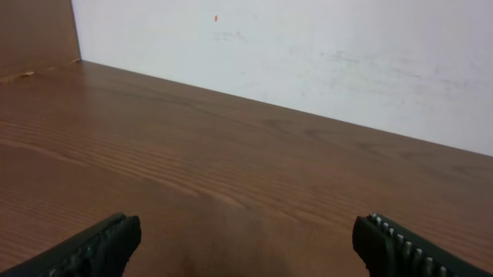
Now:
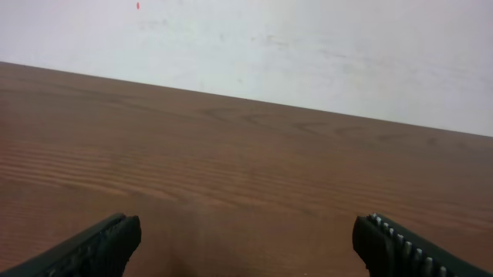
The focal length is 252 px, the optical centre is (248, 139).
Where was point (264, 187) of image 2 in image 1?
[327, 206]
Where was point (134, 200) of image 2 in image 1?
[204, 201]
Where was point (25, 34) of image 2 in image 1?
[119, 41]
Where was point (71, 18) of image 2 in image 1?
[157, 29]
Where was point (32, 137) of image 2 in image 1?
[119, 132]
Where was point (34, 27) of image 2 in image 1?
[126, 35]
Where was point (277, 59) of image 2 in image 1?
[345, 75]
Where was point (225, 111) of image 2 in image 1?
[287, 123]
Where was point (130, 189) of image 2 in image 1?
[201, 190]
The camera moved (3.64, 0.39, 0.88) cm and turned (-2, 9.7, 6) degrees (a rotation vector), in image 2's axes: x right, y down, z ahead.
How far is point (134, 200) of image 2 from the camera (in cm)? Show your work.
Same point in image 1: (204, 201)
Lens distortion: small
Corrected for the turn = (204, 201) rotated by (2, -9.7, -6) degrees = (166, 201)
Parallax in x = 166 − 134 = 32 px
Pixels from centre = 166 − 248 = -82 px
Depth = (focal length × move right − pixels from centre × move ahead) ÷ parallax = (252 × 3.64 − (-82) × 0.88) ÷ 32 = (917.28 − (-72.16)) ÷ 32 = 989.44 ÷ 32 = 30.9 cm
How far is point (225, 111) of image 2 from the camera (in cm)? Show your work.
Same point in image 1: (287, 123)
Lens distortion: small
Corrected for the turn = (287, 123) rotated by (2, -9.7, -6) degrees = (242, 113)
Parallax in x = 242 − 225 = 17 px
Pixels from centre = 242 − 248 = -6 px
Depth = (focal length × move right − pixels from centre × move ahead) ÷ parallax = (252 × 3.64 − (-6) × 0.88) ÷ 17 = (917.28 − (-5.28)) ÷ 17 = 922.56 ÷ 17 = 54.3 cm
